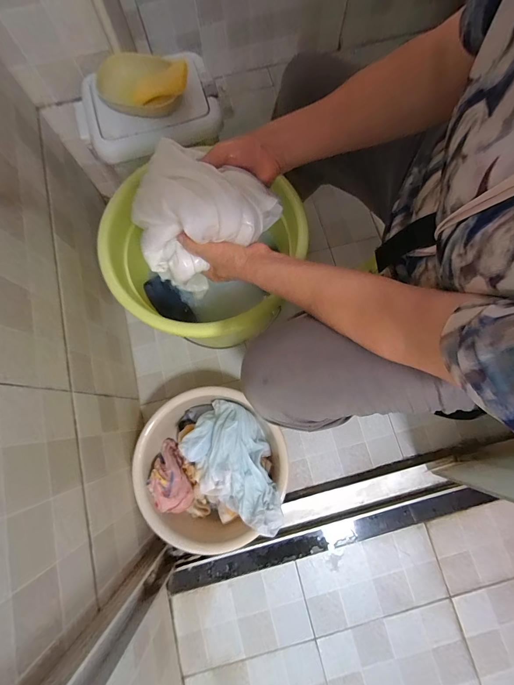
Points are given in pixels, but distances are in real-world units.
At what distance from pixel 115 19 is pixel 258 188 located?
826mm

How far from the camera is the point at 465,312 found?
23.8 cm

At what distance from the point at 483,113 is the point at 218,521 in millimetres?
764

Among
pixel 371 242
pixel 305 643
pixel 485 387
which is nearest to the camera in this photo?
pixel 485 387

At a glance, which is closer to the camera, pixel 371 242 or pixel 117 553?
pixel 117 553

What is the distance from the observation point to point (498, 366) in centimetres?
20.1

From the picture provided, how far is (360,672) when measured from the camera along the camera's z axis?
0.645 m

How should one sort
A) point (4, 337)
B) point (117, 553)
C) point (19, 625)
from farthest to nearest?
point (117, 553)
point (4, 337)
point (19, 625)

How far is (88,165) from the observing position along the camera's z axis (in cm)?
79.9

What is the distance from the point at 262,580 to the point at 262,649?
127 mm

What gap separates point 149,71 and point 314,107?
1.186 ft

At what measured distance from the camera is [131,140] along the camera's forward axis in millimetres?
563

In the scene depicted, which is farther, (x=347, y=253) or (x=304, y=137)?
(x=347, y=253)

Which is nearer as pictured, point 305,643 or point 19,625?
point 19,625

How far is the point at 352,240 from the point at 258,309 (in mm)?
513

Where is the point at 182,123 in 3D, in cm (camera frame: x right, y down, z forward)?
(-13.6, -39.8, 56.8)

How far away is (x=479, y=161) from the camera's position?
0.772 feet

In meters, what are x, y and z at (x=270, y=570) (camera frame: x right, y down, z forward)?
(0.030, 0.498, 0.682)

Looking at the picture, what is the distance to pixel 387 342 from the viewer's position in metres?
0.302

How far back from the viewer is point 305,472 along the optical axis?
2.446ft

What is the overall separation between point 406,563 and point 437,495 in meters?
0.166

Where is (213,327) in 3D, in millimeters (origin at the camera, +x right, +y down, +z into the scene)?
(-70, -24, 500)

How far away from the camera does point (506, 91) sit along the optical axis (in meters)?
0.220
